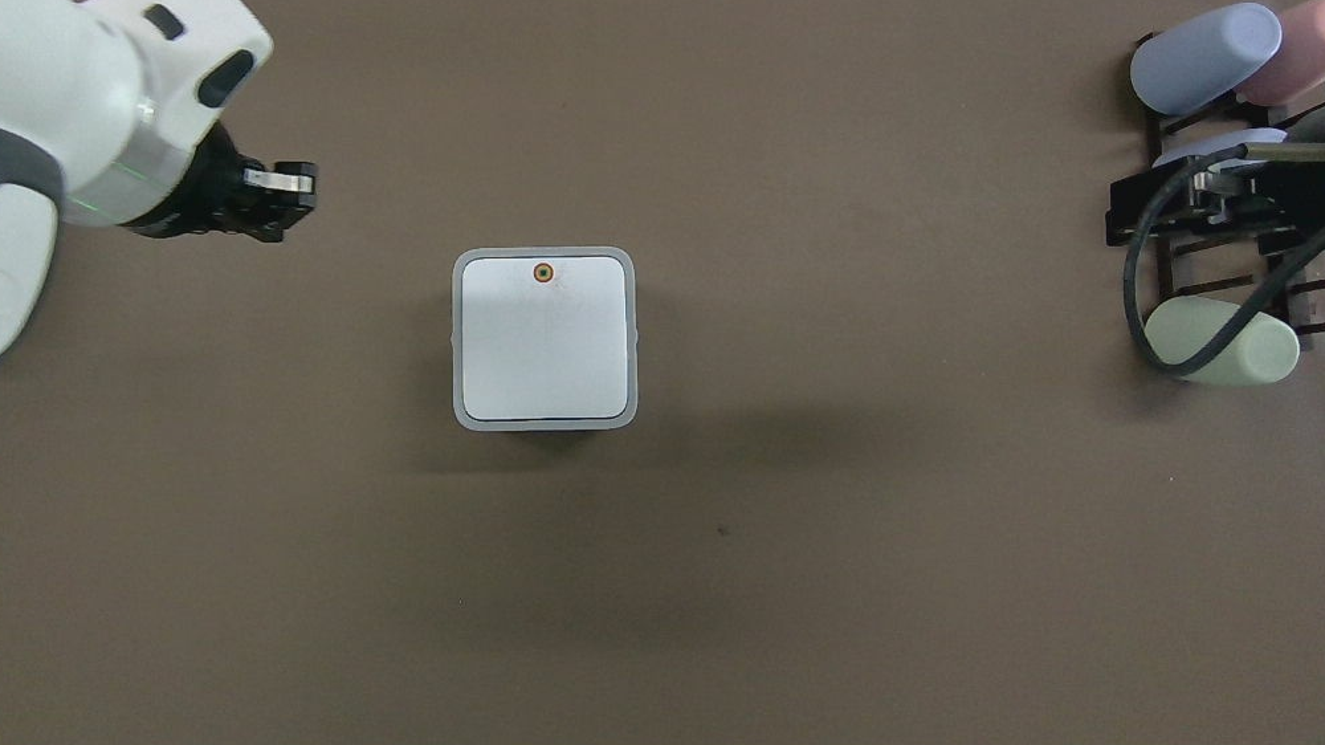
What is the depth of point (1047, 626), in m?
0.82
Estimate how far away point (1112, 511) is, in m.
0.84
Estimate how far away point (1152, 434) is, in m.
0.84
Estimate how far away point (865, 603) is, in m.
0.83
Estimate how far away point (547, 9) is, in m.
0.89
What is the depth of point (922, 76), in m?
0.88
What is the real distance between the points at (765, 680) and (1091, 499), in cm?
34.6
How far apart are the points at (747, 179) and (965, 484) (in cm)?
34.7
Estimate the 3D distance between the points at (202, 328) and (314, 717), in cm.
36.9
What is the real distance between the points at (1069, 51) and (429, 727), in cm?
87.8
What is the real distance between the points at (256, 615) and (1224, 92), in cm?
98.2
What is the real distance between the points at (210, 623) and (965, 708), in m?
0.69
